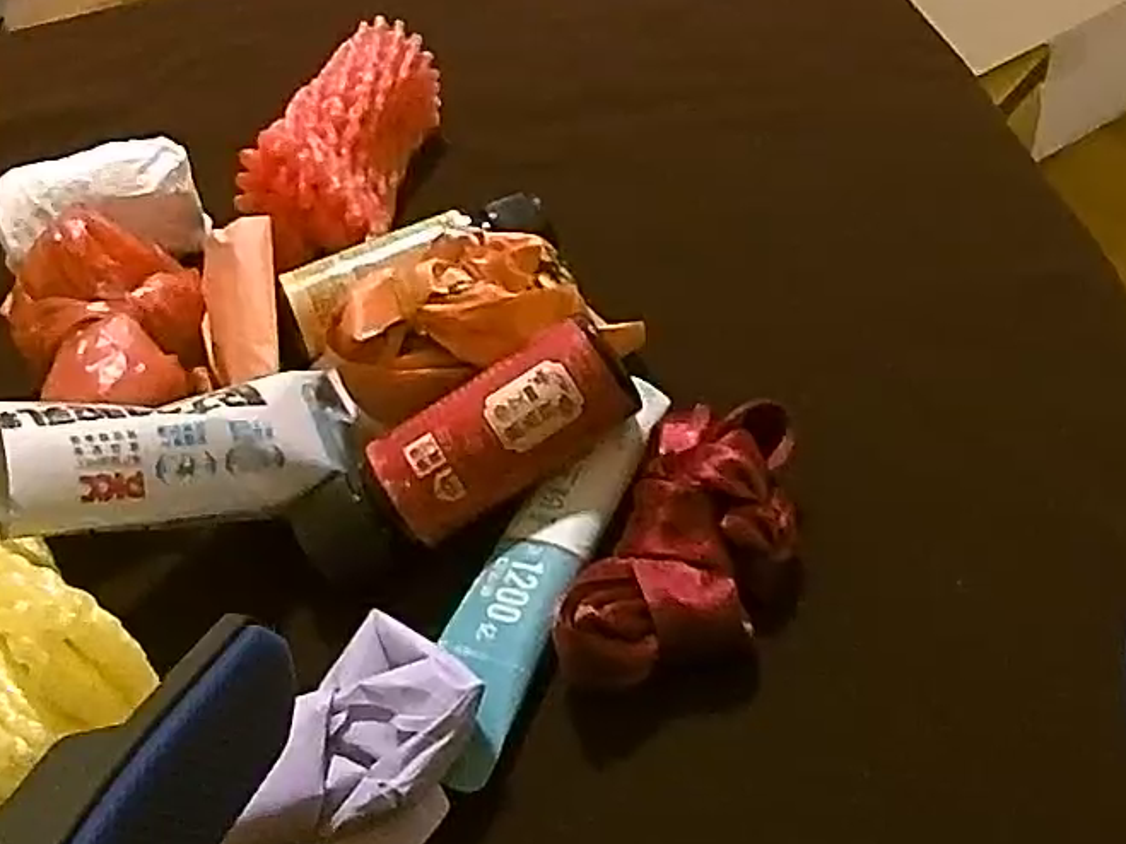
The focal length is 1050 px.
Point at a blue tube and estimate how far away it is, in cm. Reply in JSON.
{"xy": [496, 631], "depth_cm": 17.1}
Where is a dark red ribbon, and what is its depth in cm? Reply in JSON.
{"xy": [704, 562], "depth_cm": 17.2}
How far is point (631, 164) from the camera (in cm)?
29.6
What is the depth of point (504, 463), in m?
0.183
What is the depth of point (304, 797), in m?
0.137
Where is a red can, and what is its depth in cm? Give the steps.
Pixel: (523, 416)
Edges: (387, 504), (612, 364)
Size in pixels = √((612 − 387)² + (504 − 364)²) = 265 px
True size ≈ 4.8 cm
Depth = focal length × true size ÷ size in pixels = 1050 × 4.8 ÷ 265 = 19.0 cm
